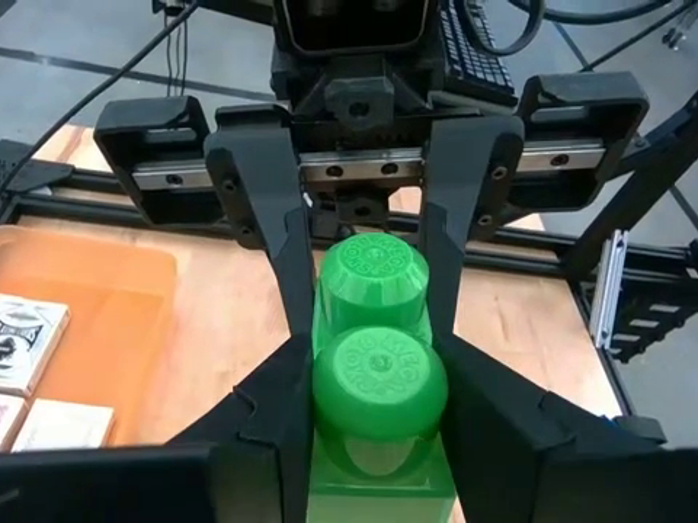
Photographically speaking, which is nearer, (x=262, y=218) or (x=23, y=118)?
(x=262, y=218)

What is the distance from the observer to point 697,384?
168.9 cm

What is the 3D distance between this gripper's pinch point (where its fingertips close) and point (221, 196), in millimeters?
86

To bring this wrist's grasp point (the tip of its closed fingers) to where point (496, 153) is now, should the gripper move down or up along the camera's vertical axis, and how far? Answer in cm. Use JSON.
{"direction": "up", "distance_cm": 5.5}

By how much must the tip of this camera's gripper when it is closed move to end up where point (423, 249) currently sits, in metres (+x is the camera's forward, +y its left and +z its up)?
(0.034, -0.017, 0.024)

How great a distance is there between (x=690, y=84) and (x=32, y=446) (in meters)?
4.187

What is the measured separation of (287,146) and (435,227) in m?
0.052

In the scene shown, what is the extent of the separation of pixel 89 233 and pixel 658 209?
257.1 cm

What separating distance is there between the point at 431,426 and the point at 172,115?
5.01 inches

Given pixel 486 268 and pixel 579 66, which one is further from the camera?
pixel 579 66

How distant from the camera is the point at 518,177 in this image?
0.192 metres

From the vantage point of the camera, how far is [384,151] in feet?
0.567

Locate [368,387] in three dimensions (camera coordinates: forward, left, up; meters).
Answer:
(0.085, -0.003, -0.023)

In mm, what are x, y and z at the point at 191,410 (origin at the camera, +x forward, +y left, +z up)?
(441, 151, -142)

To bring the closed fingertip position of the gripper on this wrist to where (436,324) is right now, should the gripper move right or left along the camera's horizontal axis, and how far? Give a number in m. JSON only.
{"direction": "right", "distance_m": 0.019}

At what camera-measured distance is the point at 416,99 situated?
0.164 m

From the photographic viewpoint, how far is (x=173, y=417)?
0.433 metres

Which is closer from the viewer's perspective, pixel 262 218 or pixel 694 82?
pixel 262 218

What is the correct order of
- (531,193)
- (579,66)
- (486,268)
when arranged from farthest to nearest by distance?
(579,66)
(486,268)
(531,193)

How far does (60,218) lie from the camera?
1.778 feet

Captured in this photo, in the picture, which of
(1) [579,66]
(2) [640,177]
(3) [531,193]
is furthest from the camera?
(1) [579,66]

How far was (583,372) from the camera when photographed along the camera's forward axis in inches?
22.74

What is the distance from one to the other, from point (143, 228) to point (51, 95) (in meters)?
1.894

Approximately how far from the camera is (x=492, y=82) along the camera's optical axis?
2.639ft

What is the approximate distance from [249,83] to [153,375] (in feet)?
7.196

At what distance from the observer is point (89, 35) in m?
2.330

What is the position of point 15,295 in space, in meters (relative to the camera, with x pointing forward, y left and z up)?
(0.466, 0.344, -0.035)
